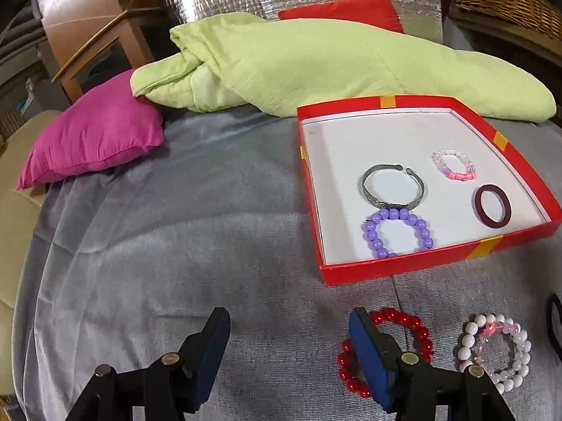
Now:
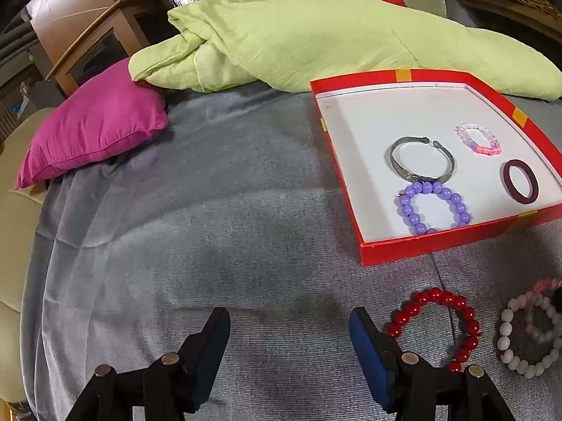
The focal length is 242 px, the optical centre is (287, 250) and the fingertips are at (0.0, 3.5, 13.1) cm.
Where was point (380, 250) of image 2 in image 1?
[340, 272]
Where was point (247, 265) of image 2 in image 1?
[223, 280]
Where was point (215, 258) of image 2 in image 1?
[197, 273]
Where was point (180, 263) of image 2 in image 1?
[165, 274]
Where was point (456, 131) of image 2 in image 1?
[432, 157]
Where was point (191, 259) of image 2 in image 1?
[176, 272]
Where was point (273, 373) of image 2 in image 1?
[239, 377]
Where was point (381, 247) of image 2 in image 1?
[340, 269]
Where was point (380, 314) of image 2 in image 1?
[337, 330]
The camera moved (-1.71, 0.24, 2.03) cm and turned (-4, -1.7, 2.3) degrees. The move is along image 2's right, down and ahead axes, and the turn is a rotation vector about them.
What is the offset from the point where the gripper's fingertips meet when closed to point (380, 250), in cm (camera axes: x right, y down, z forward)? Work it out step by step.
Match in image 1: (340, 272)
Lens distortion: too large to triangulate
Depth ≈ 14.2 cm
Right of the camera ≈ 5.7 cm
Down from the camera ≈ 0.0 cm
From the fingertips = (right, down, depth) - fingertips = (5.7, 0.0, 14.2) - (0.0, 3.5, 13.1) = (5.7, -3.5, 1.1) cm
Between the fingers? no
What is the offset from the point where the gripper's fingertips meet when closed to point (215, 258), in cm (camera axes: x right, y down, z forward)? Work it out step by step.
Match in image 1: (197, 273)
Lens distortion: small
With the camera's turn undone = (197, 273) rotated by (4, 1.7, -2.3) degrees = (206, 259)
Disparity in x = 206 - 215 = -9 px, too small to triangulate
Depth ≈ 19.9 cm
Right of the camera ≈ -6.1 cm
Down from the camera ≈ 0.7 cm
From the fingertips = (right, down, depth) - fingertips = (-6.1, 0.7, 19.9) - (0.0, 3.5, 13.1) = (-6.1, -2.8, 6.8) cm
Between the fingers? no
